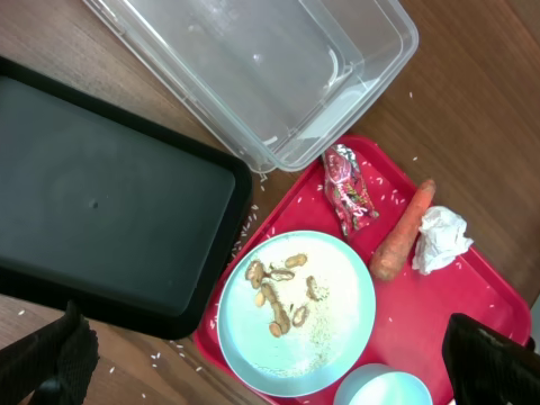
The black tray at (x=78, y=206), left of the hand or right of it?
left

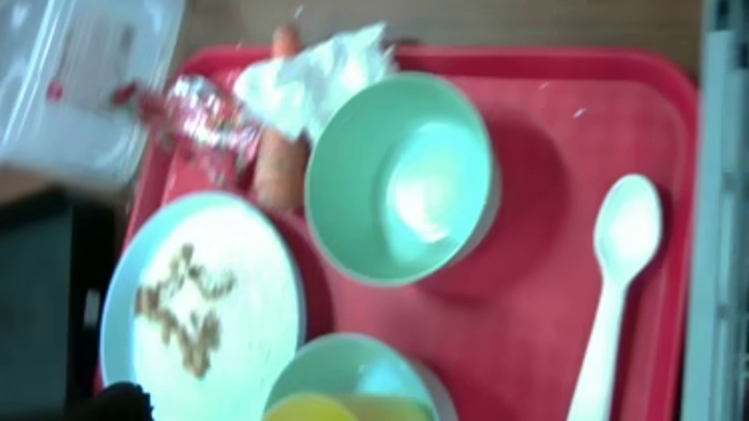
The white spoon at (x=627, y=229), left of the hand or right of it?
right

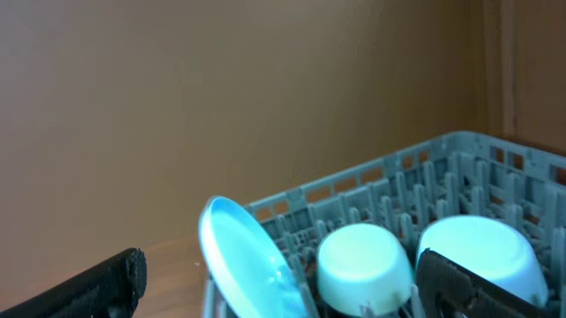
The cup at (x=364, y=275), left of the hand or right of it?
right

